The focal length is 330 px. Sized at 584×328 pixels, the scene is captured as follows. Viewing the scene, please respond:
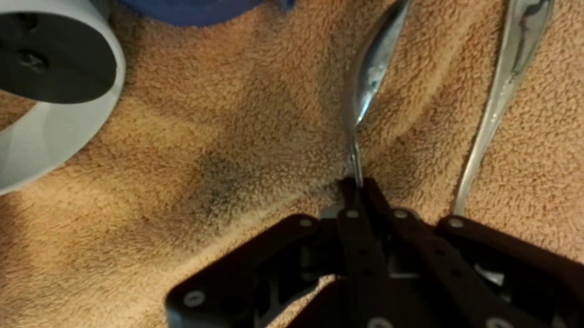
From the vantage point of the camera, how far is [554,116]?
170 mm

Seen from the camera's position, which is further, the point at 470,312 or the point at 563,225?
the point at 563,225

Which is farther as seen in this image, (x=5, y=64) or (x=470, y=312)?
(x=5, y=64)

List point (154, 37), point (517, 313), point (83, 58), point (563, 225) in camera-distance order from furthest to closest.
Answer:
point (563, 225) → point (154, 37) → point (83, 58) → point (517, 313)

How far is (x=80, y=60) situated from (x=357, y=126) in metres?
0.120

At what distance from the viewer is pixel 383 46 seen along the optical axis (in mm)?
146

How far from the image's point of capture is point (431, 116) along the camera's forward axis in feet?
0.551

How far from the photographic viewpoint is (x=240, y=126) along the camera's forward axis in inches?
6.45

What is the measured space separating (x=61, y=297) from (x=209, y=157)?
100 mm

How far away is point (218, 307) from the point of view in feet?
0.275

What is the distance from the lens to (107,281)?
16.2 cm

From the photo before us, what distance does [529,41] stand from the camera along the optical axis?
0.162 m

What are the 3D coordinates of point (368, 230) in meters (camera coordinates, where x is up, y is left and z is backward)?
(-0.022, -0.025, -0.114)

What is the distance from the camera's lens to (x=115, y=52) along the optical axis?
0.132 meters

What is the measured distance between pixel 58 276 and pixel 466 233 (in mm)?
187

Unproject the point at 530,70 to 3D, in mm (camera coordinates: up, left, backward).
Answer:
(48, -119, -169)

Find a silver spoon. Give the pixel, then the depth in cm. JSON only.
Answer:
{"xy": [377, 62], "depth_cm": 14.8}

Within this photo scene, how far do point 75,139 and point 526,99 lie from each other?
22.1cm
